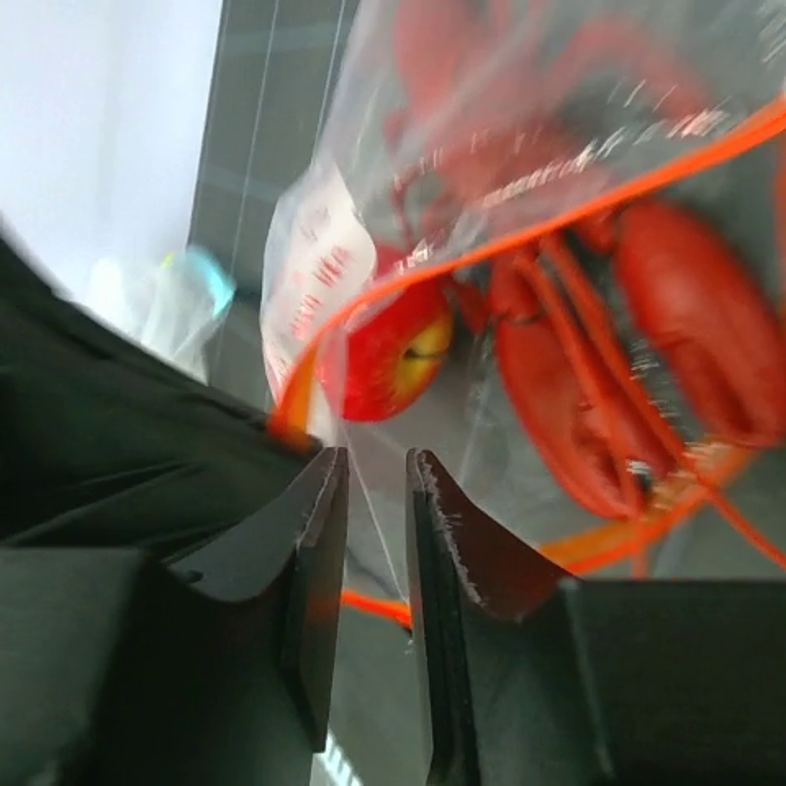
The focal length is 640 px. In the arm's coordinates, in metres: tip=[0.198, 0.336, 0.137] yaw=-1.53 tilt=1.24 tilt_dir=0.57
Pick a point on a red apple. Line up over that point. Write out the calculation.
Red apple: pixel (380, 369)
Spot straight below the gripper: (627, 465)
Error right in the picture ~ -0.096 m
Error up in the picture ~ 0.038 m
Picture right, in the arm's axes = (cos(yaw), sin(yaw)) = (cos(-1.53), sin(-1.53)) = (0.041, -0.999)
Picture up, in the arm's axes = (-sin(yaw), cos(yaw)) = (0.999, 0.041)
Move = error right * picture right + error up * picture up = -0.096 * (0.041, -0.999) + 0.038 * (0.999, 0.041) = (0.034, 0.097) m
Goal = tip + move = (0.198, 0.336) + (0.034, 0.097) = (0.232, 0.433) m
Distance to move = sqrt(0.034**2 + 0.097**2) = 0.103 m
Lined up before the move (within 0.02 m)? 0.103 >= 0.02, so no
